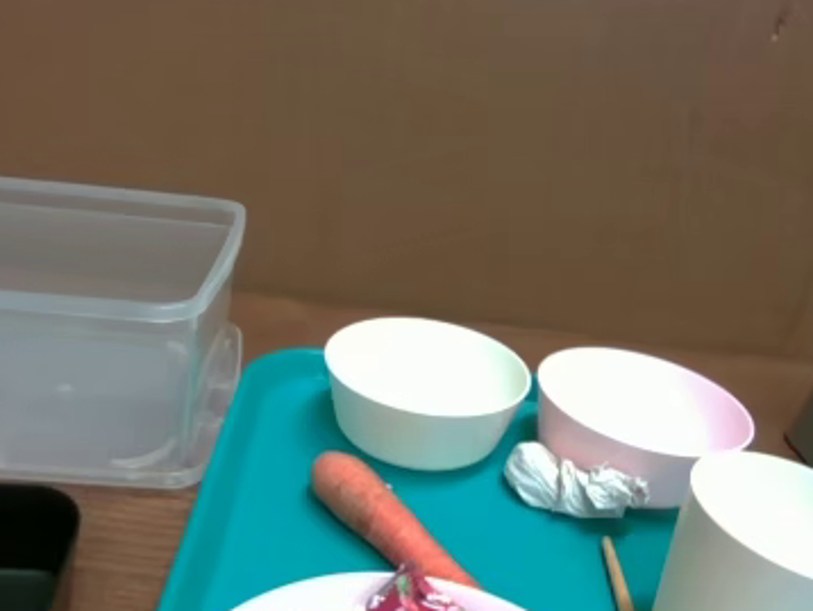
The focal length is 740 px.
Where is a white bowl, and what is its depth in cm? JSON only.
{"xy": [430, 380], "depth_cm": 46.8}
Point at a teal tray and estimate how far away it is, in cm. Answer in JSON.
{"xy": [527, 550], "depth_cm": 36.6}
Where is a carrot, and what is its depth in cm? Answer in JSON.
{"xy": [350, 489], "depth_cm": 35.6}
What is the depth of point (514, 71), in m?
0.523
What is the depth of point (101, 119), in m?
0.561
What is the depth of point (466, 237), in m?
0.587
